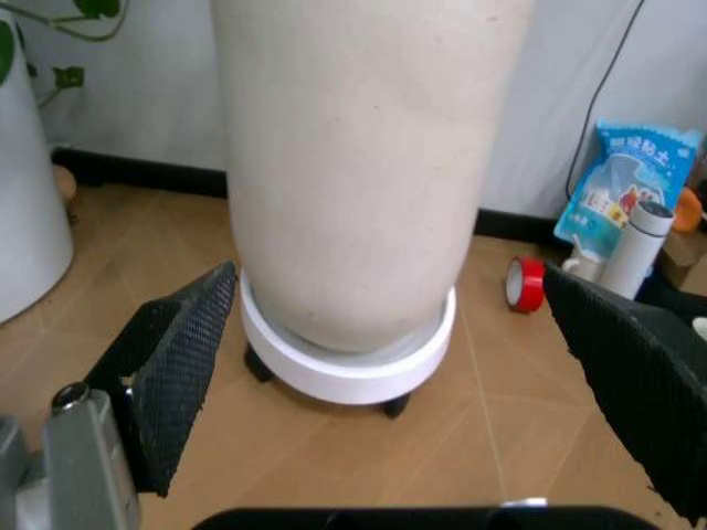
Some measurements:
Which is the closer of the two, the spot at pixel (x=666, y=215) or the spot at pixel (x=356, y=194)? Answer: spot at pixel (x=356, y=194)
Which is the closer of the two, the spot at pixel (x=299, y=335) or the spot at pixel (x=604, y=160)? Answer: spot at pixel (x=299, y=335)
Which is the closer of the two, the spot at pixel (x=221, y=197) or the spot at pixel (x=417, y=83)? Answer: spot at pixel (x=417, y=83)
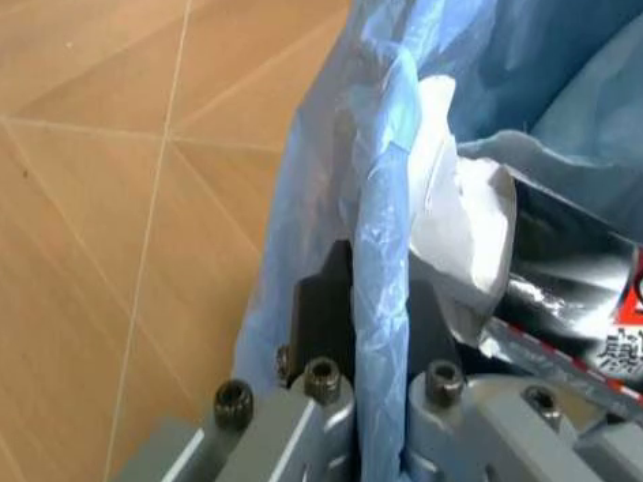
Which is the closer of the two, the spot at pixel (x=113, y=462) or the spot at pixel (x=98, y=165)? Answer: spot at pixel (x=113, y=462)
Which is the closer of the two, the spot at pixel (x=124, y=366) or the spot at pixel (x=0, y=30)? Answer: spot at pixel (x=124, y=366)
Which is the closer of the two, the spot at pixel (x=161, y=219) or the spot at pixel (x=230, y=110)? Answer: spot at pixel (x=161, y=219)
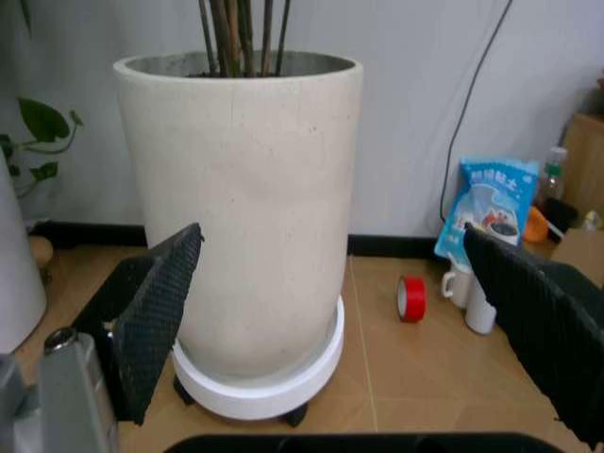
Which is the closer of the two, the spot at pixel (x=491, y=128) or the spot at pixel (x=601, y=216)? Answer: spot at pixel (x=601, y=216)
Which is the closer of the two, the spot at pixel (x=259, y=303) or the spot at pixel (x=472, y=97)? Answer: spot at pixel (x=259, y=303)
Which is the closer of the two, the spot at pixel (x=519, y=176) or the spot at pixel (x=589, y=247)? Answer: spot at pixel (x=589, y=247)
